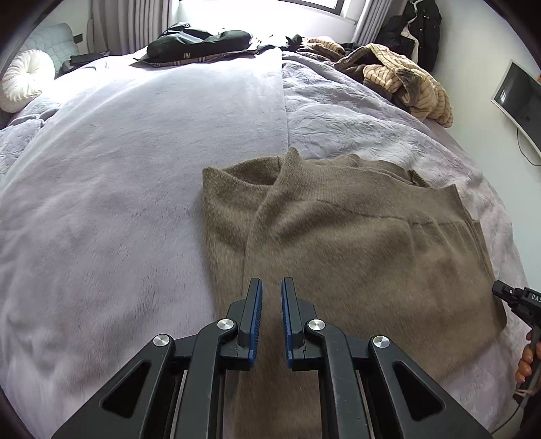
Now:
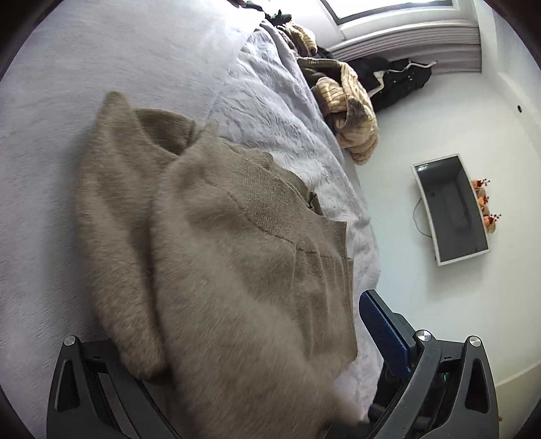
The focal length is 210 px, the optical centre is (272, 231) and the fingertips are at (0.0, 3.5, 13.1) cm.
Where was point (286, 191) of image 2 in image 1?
[380, 178]
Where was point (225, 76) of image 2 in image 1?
[284, 114]
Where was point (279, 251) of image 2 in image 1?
[387, 228]
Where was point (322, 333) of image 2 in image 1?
[458, 302]
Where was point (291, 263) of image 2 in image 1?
[406, 237]
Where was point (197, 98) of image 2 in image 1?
[273, 140]
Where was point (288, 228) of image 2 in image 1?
[394, 207]
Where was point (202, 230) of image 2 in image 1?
[301, 236]
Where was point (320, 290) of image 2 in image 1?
[446, 257]
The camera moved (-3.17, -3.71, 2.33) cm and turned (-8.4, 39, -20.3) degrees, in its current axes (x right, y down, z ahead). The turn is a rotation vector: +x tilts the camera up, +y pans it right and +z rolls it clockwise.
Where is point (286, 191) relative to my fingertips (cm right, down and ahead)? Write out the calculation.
Match in image 1: (380, 178)
Lens distortion: too large to triangulate
Depth by eye ≈ 25.0 cm
Right of the camera = (x - centre x) * depth / focal length = (286 - 272) * 25.0 / 210 = 1.7 cm
Down from the camera = (y - centre y) * depth / focal length = (191 - 231) * 25.0 / 210 = -4.8 cm
From the fingertips = (right, down, depth) - fingertips = (1.7, -4.8, 25.0) - (0.0, 3.5, 13.1) = (1.7, -8.3, 11.9) cm
Between the fingers? no
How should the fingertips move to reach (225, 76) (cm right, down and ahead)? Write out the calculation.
Match in image 1: (284, 114)
Lens distortion: too large to triangulate
Depth by eye ≈ 21.8 cm
Right of the camera ≈ -6.3 cm
Down from the camera ≈ -20.7 cm
From the fingertips = (right, down, depth) - fingertips = (-6.3, -20.7, 21.8) - (0.0, 3.5, 13.1) = (-6.3, -24.2, 8.7) cm
Between the fingers? no
